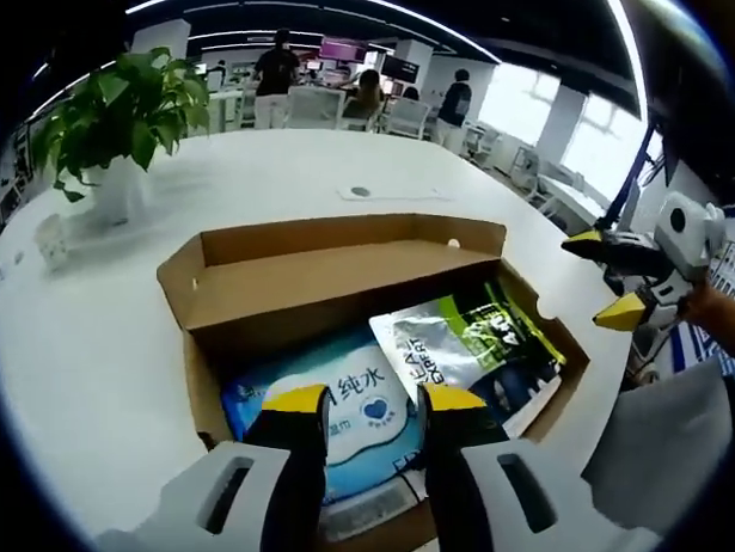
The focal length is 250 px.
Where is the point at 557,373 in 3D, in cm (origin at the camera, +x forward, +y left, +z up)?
(17.4, -17.7, -9.2)

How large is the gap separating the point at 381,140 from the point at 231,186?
0.670m

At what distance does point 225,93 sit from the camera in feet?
6.491

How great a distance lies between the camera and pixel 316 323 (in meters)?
0.171

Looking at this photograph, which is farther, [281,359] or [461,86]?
[461,86]

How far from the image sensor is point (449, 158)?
93.7cm

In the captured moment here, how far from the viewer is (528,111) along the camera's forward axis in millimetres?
3583

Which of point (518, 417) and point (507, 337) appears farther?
point (507, 337)

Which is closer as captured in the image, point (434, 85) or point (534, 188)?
point (534, 188)

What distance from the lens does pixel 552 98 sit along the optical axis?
9.893 ft

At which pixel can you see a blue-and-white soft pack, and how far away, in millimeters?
[343,409], 156 millimeters

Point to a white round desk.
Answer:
[128,336]

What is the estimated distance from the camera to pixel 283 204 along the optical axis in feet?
1.316

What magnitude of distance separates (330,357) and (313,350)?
14 millimetres

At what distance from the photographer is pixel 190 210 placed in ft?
1.121

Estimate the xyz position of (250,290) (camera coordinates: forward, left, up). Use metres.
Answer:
(0.177, 0.089, -0.011)

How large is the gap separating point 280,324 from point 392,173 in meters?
0.555

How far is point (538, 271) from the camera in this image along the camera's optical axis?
0.427m

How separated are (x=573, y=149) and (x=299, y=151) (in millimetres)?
5165
